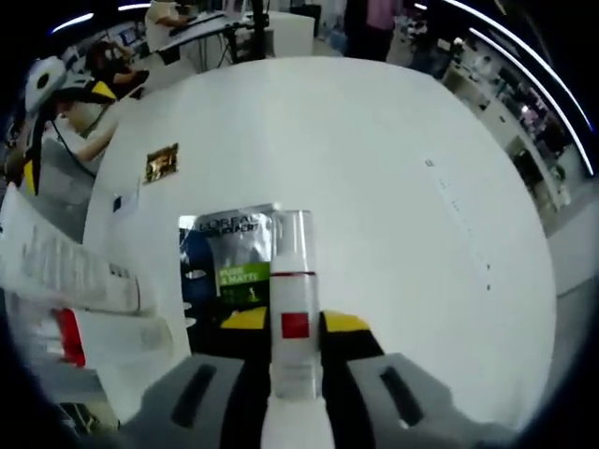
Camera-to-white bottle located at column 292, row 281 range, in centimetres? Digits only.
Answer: 10.7
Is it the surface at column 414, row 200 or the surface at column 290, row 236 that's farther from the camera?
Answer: surface at column 414, row 200
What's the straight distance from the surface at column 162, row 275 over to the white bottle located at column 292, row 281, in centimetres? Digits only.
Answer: 16.1
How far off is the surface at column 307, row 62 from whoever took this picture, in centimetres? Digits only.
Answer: 40.5
